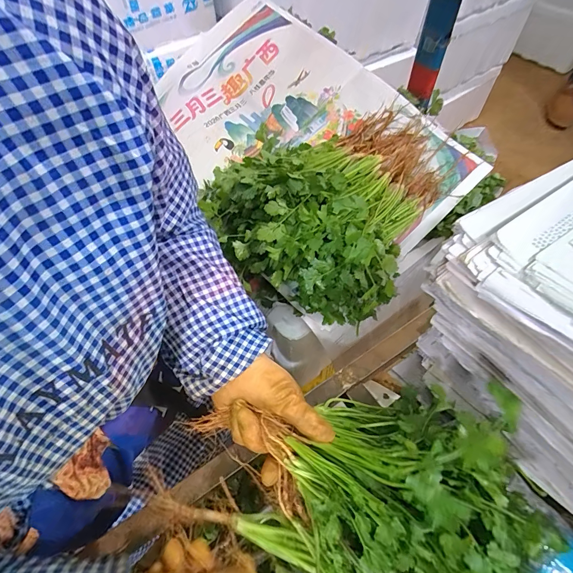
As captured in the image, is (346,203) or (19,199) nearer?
(19,199)

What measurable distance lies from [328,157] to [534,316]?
14.12 inches

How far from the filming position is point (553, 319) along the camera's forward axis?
0.739 ft

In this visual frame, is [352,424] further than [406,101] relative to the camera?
No

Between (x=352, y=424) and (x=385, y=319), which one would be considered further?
(x=385, y=319)

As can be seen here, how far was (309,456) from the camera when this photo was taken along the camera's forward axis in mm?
297

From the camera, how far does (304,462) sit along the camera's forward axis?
299 millimetres

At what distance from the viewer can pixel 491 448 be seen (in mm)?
244

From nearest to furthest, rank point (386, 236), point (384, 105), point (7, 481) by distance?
point (7, 481)
point (386, 236)
point (384, 105)

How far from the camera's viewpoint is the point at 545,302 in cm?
23.2

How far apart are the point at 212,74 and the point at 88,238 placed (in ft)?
1.76

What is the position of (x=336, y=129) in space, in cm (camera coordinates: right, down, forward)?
(8.4, -26.4, 57.1)

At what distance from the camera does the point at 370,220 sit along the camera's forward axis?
44.9 cm

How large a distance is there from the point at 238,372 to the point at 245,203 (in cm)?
22.6

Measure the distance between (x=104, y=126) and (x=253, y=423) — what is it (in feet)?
0.86

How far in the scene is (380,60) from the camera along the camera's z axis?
139.1cm

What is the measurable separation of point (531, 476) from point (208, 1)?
61.42 inches

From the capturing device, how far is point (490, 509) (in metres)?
0.25

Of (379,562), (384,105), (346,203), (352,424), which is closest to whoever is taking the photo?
(379,562)

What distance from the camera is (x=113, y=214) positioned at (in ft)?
0.64

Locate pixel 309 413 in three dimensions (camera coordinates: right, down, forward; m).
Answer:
(0.022, 0.119, 0.318)

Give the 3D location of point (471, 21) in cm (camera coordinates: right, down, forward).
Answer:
(78.1, -111.4, 143.0)

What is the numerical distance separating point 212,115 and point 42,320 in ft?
1.63
